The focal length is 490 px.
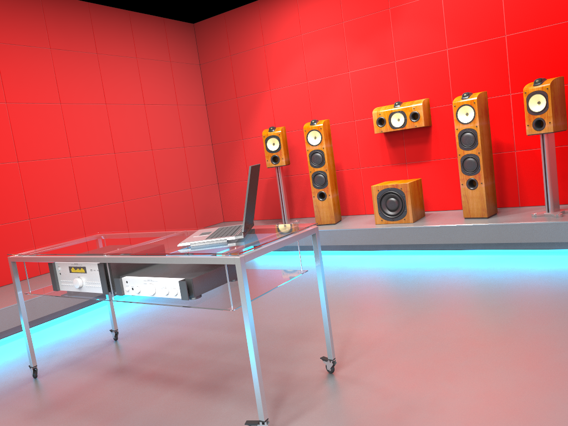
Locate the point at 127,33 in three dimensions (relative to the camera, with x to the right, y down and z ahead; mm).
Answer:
(-1668, -1916, 5236)

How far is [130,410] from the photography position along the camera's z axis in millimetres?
2132

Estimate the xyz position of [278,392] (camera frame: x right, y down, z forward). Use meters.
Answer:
(-0.02, 0.77, 2.11)

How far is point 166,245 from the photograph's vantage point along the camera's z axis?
208 cm

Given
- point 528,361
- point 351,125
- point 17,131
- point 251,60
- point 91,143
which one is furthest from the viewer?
point 251,60

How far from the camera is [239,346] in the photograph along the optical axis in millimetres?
2697

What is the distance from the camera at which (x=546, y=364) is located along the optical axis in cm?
203

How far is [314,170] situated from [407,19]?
1.67 m

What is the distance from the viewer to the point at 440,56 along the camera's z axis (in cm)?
457

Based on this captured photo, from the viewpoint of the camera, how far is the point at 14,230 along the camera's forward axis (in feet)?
13.7

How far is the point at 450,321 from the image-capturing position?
2.63 meters

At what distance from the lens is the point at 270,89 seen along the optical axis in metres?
5.64

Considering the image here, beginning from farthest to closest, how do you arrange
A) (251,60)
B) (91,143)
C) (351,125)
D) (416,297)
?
(251,60) > (351,125) > (91,143) > (416,297)

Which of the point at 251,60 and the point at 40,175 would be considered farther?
the point at 251,60

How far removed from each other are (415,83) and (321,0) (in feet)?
4.42

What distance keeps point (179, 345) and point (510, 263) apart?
2400 millimetres

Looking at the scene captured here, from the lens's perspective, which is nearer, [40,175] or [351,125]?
[40,175]

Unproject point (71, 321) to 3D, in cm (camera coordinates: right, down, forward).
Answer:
(-157, 80, 365)

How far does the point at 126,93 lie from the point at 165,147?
29.0 inches

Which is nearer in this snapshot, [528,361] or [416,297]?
[528,361]

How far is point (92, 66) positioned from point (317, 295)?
3.26 metres

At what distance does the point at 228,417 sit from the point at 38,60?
383 cm

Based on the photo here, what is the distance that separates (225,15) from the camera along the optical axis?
5802 mm
